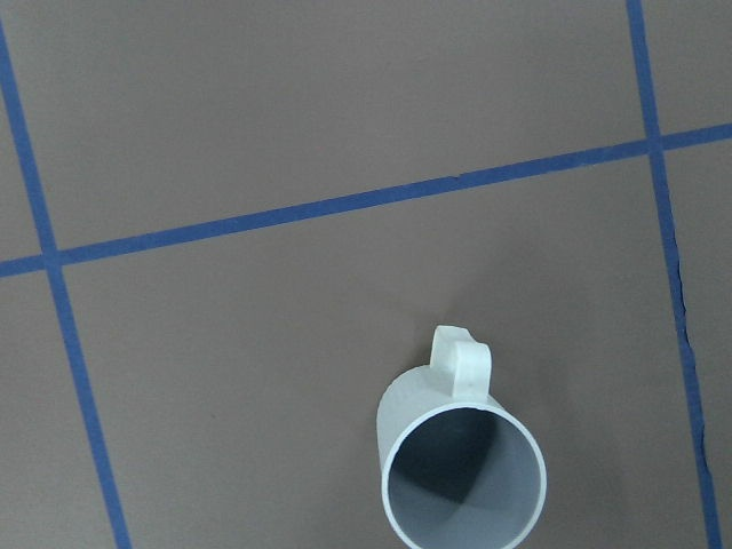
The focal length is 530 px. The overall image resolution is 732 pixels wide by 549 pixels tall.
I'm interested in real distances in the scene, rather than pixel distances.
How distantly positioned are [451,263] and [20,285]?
0.914 feet

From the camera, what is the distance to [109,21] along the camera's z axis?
0.330 metres

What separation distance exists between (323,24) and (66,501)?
1.160 feet

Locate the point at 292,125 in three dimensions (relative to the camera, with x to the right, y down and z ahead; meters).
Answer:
(-0.047, -0.097, 0.339)

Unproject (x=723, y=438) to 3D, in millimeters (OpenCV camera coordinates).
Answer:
(245, 111, 363)

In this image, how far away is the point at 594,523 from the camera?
366 mm

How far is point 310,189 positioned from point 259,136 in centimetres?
4.6

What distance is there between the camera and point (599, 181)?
348mm

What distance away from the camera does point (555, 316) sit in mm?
354

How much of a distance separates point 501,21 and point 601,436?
0.925 feet

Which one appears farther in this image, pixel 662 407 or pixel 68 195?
pixel 662 407

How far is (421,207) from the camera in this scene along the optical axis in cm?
34.6

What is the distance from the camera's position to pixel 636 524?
36.7 cm

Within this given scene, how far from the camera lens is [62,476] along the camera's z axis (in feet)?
1.151

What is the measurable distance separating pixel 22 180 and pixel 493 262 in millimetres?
306

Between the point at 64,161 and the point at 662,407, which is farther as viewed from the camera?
the point at 662,407

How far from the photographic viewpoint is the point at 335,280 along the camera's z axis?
1.139ft

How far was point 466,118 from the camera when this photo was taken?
0.342 meters

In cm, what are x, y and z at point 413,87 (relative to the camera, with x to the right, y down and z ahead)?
(3.0, -12.1, 34.0)

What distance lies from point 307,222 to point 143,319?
12.3 centimetres
